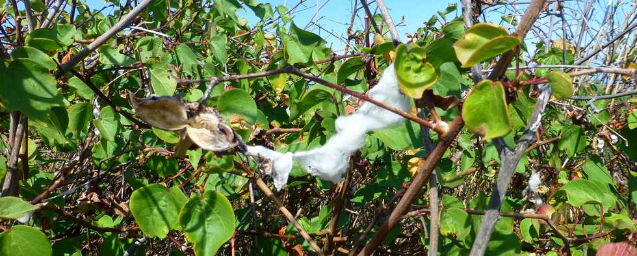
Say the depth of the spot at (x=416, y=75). 29.3 centimeters.
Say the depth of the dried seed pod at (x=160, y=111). 28.7 centimeters.
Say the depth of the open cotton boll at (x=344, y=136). 34.6 centimeters.
